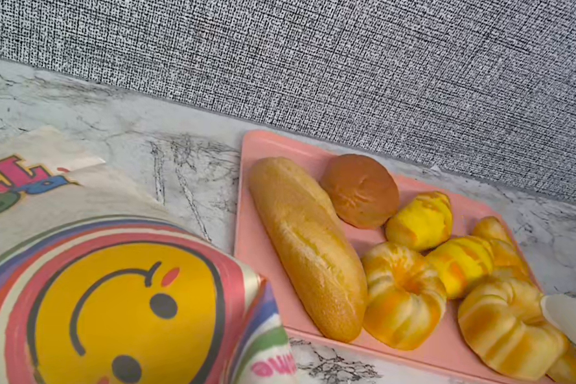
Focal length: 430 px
**Question:** Distance, the pink tray at x=442, y=355 to the yellow pastry at x=403, y=282, in millimeters?
**Answer:** 72 mm

**Question:** What's the depth to the yellow pastry at x=403, y=282, in millimeters?
**Answer:** 421 mm

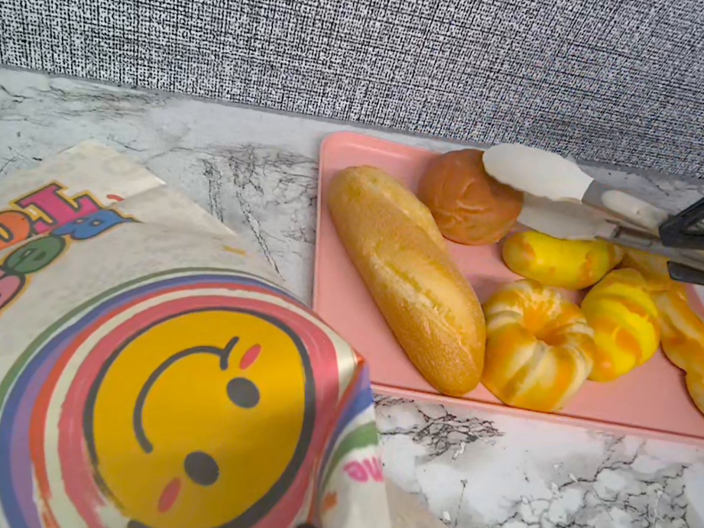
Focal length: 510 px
**Question:** Distance, the pink tray at x=643, y=401 to the yellow pastry at x=541, y=338, in millimeters?
**Answer:** 107 mm

**Question:** What's the depth to the yellow pastry at x=541, y=338, in millimeters?
**Answer:** 385 mm

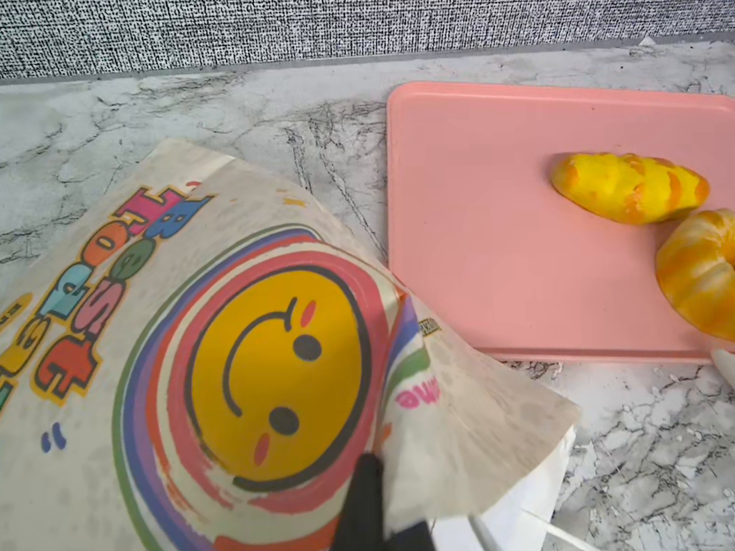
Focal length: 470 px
**Question:** Distance, the pink tray at x=536, y=276 to the small yellow loaf at x=629, y=189, in millimeters?
**Answer:** 101 mm

**Question:** What's the depth to the pink tray, in millimeters?
**Answer:** 368 mm

